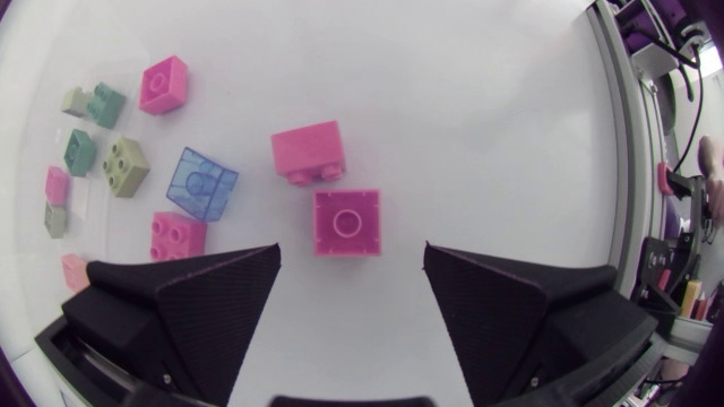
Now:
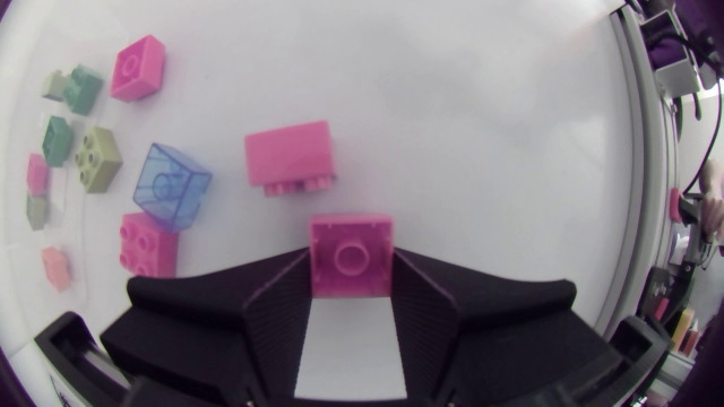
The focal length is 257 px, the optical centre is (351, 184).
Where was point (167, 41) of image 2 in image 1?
[190, 61]
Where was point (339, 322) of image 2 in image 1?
[355, 300]
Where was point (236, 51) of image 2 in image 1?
[254, 69]
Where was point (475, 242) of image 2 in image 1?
[471, 221]
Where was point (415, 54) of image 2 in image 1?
[406, 64]
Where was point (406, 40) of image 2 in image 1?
[398, 52]
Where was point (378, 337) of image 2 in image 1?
[390, 313]
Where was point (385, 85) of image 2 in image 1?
[382, 91]
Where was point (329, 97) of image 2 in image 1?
[336, 104]
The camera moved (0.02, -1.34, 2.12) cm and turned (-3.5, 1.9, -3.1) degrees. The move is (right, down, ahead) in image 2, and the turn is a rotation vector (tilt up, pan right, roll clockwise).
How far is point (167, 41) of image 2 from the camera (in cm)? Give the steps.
In image 1: (190, 61)
Lens distortion: too large to triangulate
Depth by eye ≈ 11.7 cm
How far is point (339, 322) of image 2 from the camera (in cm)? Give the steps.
In image 1: (355, 300)
Lens distortion: too large to triangulate
Depth by eye ≈ 11.8 cm
